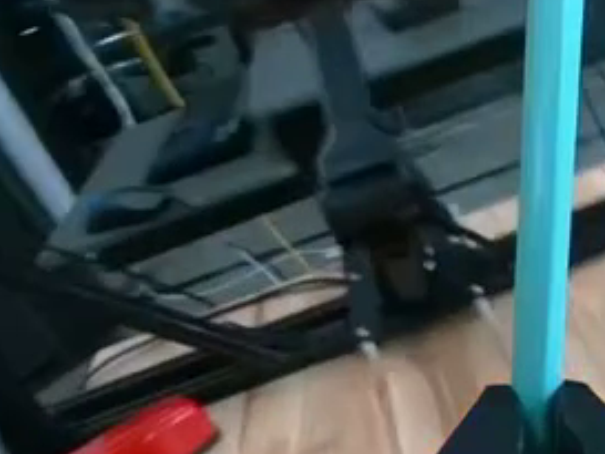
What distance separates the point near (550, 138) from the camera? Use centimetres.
Close to 9.1 centimetres.

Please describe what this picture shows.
A slightly blurred close view shows a long, straight stick held upright by a dark gripper above a wood-patterned surface, with a black stand, cables, a glossy dark panel and part of a rounded object nearby.

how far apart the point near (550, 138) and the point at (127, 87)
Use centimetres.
Roughly 367.6 centimetres in a straight line.

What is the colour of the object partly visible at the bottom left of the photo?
The object is red.

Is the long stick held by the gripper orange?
No, it is turquoise.

